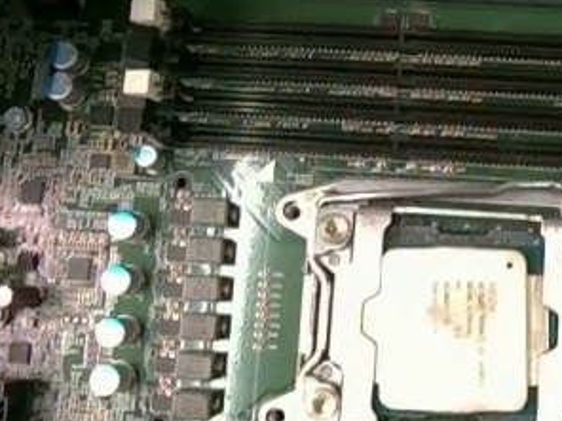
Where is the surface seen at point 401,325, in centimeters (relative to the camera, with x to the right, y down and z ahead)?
(3.1, 3.0, 19.3)

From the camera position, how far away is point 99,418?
0.215 metres

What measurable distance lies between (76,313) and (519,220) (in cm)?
12.5

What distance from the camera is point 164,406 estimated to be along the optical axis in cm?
21.1

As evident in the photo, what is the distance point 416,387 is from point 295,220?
56mm

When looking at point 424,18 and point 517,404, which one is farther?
point 424,18

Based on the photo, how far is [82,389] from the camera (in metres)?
0.216

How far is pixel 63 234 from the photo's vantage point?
22.3 centimetres

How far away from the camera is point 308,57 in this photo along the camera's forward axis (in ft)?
0.700

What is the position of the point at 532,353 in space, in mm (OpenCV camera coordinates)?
(65, 37, 187)

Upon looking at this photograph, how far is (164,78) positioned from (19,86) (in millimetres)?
49

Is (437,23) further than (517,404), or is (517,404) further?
(437,23)

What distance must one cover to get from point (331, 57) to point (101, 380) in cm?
10.7

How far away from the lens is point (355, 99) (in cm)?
20.7

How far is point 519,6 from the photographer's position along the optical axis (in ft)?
0.670

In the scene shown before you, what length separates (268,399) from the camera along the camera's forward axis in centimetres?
20.5

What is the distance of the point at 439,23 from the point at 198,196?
0.084 meters

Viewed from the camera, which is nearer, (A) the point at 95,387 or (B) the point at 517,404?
(B) the point at 517,404

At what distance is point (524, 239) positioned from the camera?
194mm

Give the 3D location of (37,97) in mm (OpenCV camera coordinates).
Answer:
(-69, -33, 230)

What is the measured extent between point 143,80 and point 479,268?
10.0 cm
